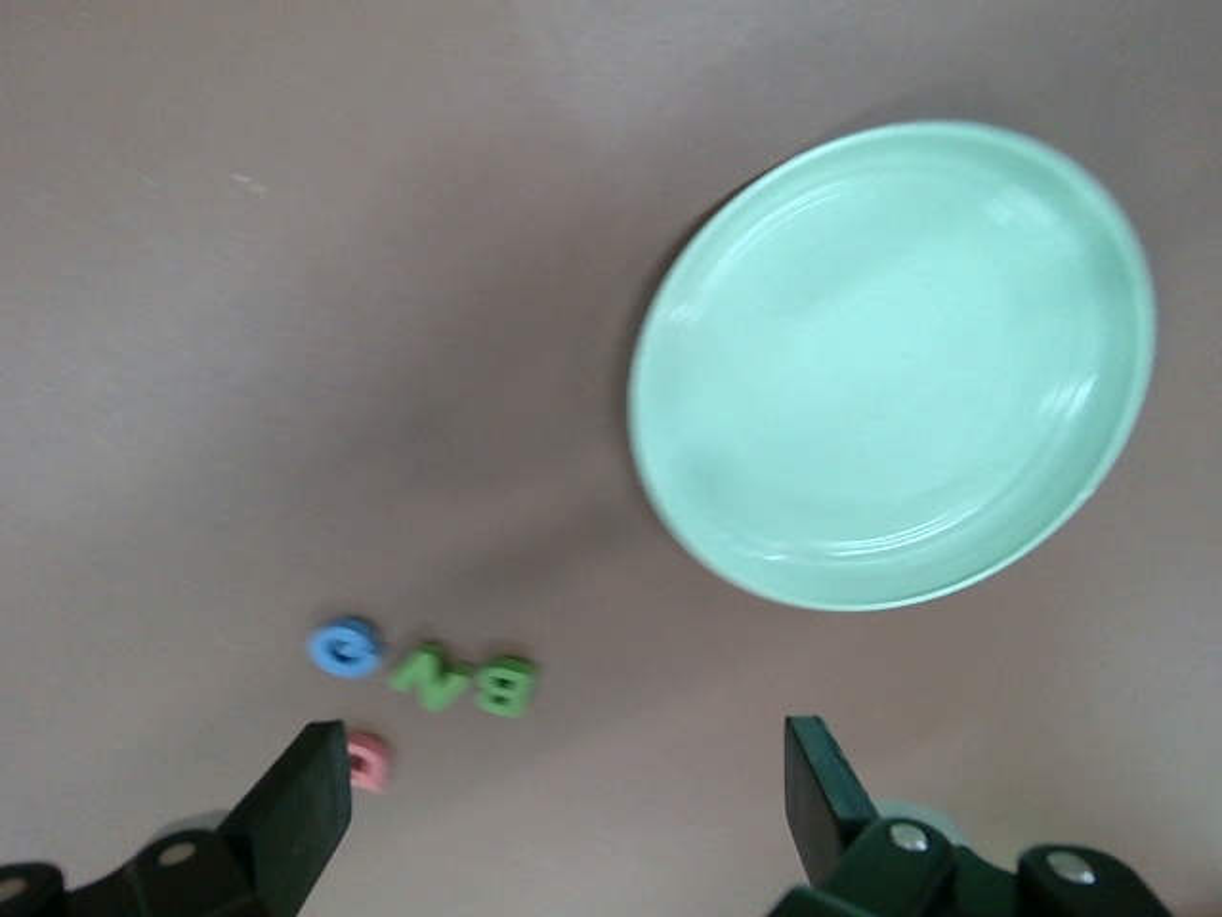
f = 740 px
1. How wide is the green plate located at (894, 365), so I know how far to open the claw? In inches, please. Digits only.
7.8
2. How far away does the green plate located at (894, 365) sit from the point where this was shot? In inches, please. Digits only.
11.8
